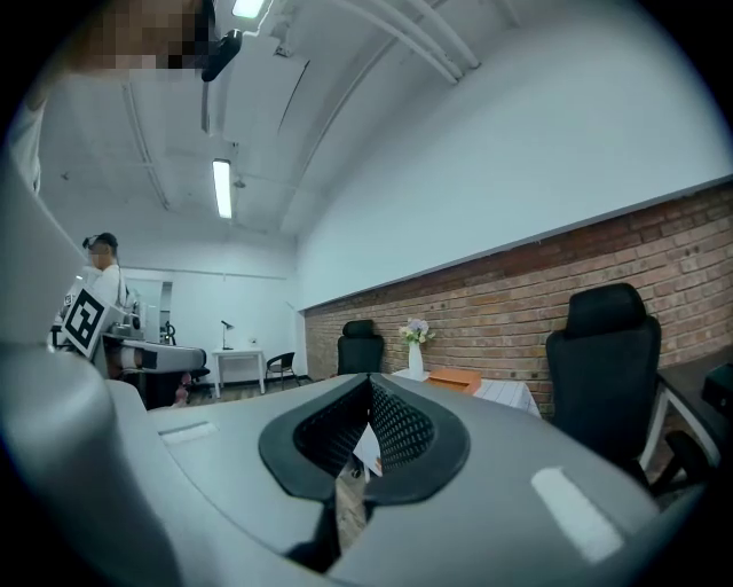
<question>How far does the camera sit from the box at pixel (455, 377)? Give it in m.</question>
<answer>0.77 m</answer>
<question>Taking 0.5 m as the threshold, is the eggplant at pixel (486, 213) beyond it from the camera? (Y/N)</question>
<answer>Eggplant not visible</answer>
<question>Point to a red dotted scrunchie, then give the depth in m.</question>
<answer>Red dotted scrunchie not visible</answer>
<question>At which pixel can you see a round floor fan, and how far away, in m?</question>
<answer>Can't see any round floor fan</answer>
